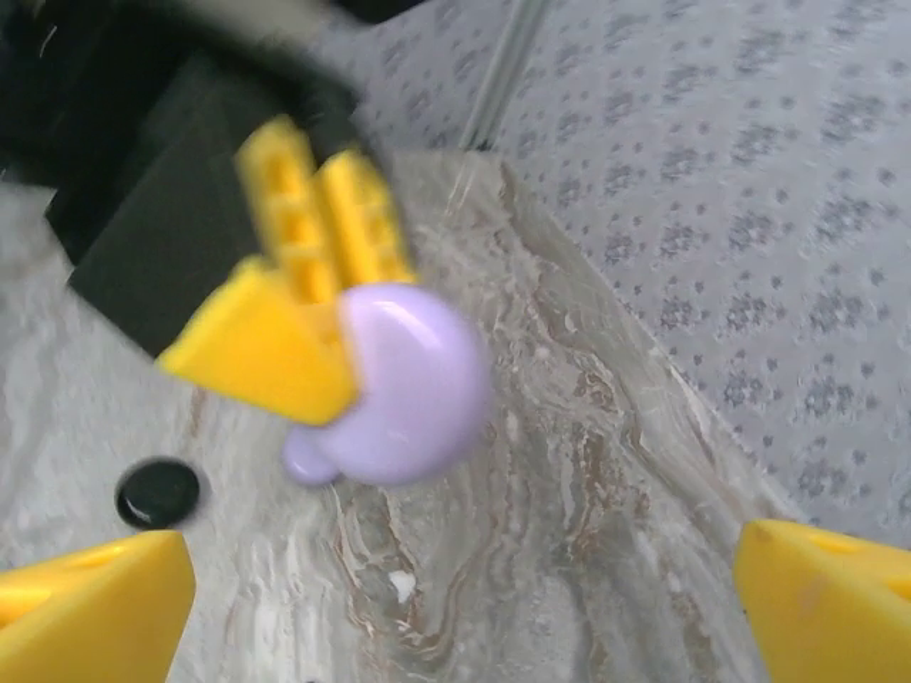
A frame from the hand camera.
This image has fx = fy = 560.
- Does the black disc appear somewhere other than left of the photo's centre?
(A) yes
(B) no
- B
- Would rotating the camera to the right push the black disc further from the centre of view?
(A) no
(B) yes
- B
